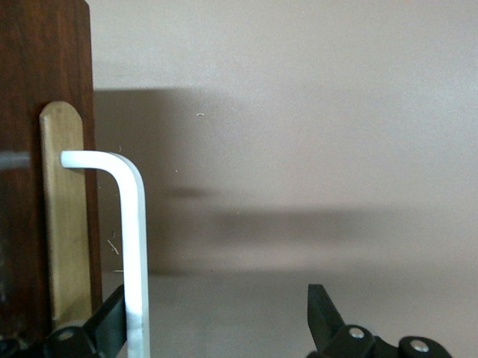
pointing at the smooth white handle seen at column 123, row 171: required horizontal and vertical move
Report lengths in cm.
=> Left: 4.1 centimetres / up: 7.0 centimetres
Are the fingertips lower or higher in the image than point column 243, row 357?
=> Higher
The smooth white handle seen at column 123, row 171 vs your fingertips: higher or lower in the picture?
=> Higher
